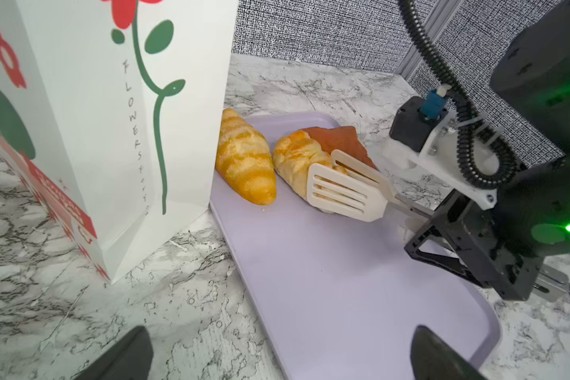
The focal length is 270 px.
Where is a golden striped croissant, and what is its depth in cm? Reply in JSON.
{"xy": [244, 162], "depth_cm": 29.9}
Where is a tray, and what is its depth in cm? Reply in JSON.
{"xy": [342, 294], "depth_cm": 27.9}
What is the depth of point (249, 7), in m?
0.517
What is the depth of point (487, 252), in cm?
18.4
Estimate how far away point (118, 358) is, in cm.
7.6
